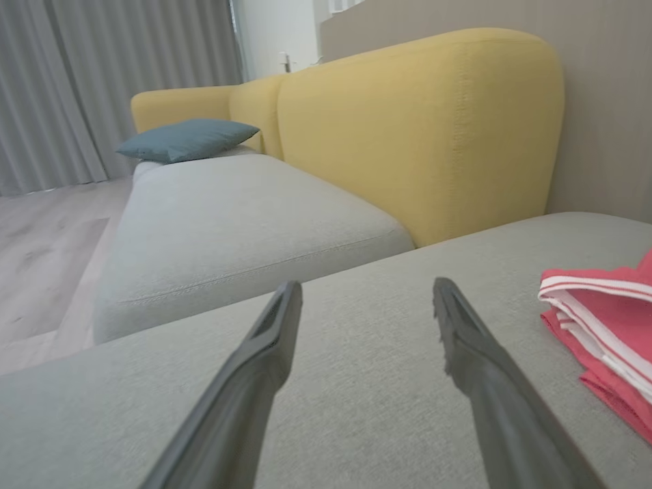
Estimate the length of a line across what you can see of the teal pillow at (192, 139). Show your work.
Actual span ≈ 65.7 cm
Edges: (117, 151), (258, 129)
Apparent span = √((258 - 117)² + (151 - 129)²) = 143 px
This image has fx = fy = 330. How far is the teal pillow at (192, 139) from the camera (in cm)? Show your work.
Depth = focal length · actual span / apparent span = 330 · 65.7 / 143 = 151.6 cm
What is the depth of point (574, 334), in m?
0.261
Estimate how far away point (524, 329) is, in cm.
28.9
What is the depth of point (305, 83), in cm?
114.2
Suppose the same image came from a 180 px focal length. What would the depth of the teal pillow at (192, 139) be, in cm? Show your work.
Depth = focal length · actual span / apparent span = 180 · 65.7 / 143 = 82.7 cm
